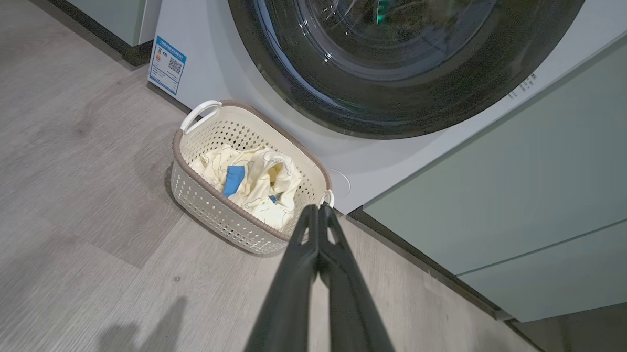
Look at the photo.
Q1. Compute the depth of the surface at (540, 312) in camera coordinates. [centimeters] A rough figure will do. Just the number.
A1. 85

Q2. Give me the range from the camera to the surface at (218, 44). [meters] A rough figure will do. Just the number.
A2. 0.49

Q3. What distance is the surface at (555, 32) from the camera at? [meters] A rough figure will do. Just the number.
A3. 0.31

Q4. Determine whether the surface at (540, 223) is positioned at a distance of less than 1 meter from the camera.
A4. Yes

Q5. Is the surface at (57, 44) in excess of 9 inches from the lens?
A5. Yes

